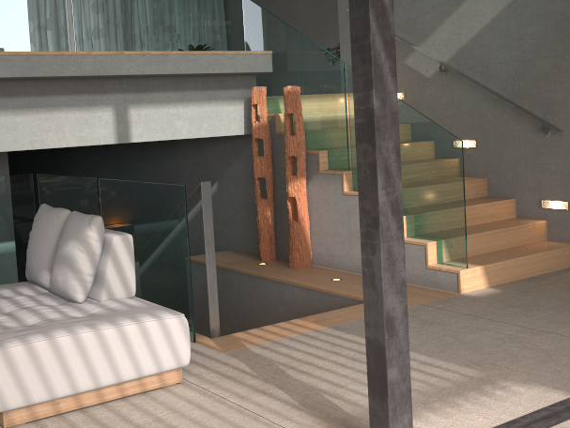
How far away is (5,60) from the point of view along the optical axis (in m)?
6.31

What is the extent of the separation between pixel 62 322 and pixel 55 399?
38cm

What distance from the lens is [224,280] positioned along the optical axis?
7780mm

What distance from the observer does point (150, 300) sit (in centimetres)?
563

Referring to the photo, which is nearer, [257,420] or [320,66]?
[257,420]

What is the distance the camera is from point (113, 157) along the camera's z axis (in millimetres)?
10954

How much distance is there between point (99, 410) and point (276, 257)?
4.07 metres

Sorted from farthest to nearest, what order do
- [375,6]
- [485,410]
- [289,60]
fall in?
[289,60] → [485,410] → [375,6]

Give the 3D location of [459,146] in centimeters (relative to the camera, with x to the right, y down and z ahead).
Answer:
(127, -49, 602)

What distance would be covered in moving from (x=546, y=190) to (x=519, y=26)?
142 centimetres

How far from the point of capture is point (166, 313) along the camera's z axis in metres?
4.35

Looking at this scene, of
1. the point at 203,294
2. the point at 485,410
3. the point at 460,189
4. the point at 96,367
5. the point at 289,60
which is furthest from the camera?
the point at 203,294

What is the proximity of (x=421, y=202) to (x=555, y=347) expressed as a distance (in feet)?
6.61

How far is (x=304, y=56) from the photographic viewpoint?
7.42 meters

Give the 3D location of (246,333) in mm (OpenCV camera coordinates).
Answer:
(-244, 758, 5320)

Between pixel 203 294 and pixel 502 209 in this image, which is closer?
pixel 502 209

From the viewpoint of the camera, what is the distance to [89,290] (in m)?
4.71

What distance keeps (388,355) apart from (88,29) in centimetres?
467

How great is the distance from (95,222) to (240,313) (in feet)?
10.3

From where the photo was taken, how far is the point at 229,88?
7791 millimetres

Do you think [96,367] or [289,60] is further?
[289,60]

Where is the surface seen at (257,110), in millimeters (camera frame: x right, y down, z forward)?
(-263, -1005, 7988)

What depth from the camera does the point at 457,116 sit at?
25.5ft
